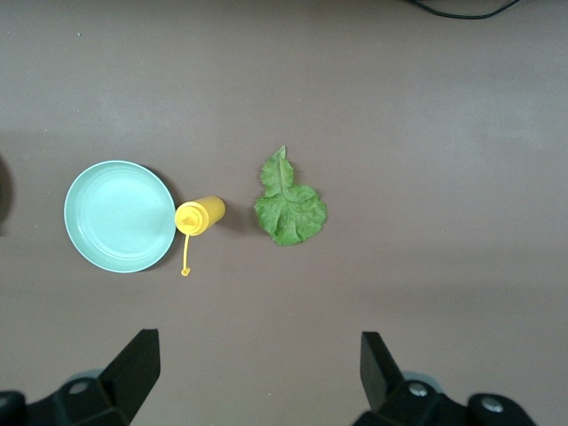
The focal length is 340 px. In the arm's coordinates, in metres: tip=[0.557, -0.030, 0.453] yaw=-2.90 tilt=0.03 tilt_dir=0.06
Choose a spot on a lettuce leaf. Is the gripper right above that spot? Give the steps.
Lettuce leaf: pixel (290, 210)
Going straight down, the gripper lands at: (285, 220)
Offset right in the picture ≈ 0.010 m
Offset up in the picture ≈ 0.017 m
Picture right, in the arm's axes = (cos(yaw), sin(yaw)) = (cos(-2.90), sin(-2.90)) = (-0.971, -0.239)
Picture up, in the arm's axes = (-sin(yaw), cos(yaw)) = (0.239, -0.971)
Move = offset right × picture right + offset up × picture up = 0.010 × (-0.971, -0.239) + 0.017 × (0.239, -0.971) = (-0.006, -0.019) m
New position = tip + move = (0.557, -0.030) + (-0.006, -0.019) = (0.551, -0.049) m
Length of the move = √((-0.006)² + (-0.019)²) = 0.01992 m
Lined up (within 0.02 m)? 0.01992 < 0.02, so yes
